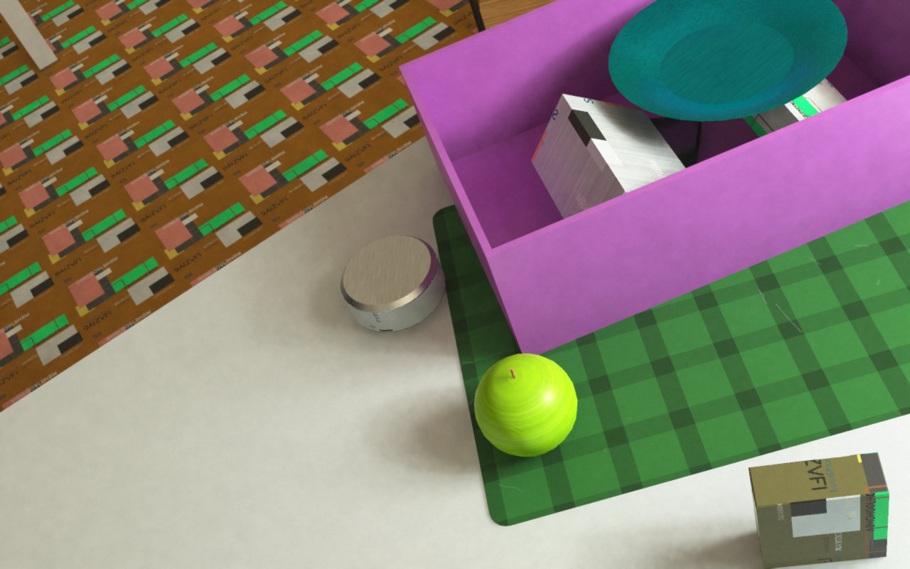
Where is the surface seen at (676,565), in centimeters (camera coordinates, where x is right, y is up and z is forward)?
(14.3, -18.1, 67.7)

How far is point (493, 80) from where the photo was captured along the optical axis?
0.946 metres

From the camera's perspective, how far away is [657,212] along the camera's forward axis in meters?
0.750

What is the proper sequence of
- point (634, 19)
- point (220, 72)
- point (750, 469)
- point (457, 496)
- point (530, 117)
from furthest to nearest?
point (220, 72), point (530, 117), point (634, 19), point (457, 496), point (750, 469)

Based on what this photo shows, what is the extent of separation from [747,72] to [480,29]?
151.5 cm

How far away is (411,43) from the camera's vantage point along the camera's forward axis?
7.754ft

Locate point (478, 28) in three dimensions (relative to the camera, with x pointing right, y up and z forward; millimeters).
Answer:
(50, 559, 2294)

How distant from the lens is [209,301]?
96.6 centimetres

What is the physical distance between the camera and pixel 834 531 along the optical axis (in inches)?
24.47

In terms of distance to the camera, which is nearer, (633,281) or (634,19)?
(633,281)

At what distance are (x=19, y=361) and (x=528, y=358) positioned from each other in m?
1.558

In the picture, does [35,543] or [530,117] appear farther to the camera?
[530,117]

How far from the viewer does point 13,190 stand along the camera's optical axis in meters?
2.412

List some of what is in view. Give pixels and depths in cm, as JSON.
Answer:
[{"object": "can", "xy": [393, 283], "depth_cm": 86.4}, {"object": "box", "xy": [821, 510], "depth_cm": 60.4}]

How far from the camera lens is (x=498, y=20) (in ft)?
7.558

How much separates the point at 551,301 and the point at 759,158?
180 millimetres

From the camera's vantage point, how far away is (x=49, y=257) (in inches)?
86.92

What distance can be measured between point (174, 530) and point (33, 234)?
1.659m
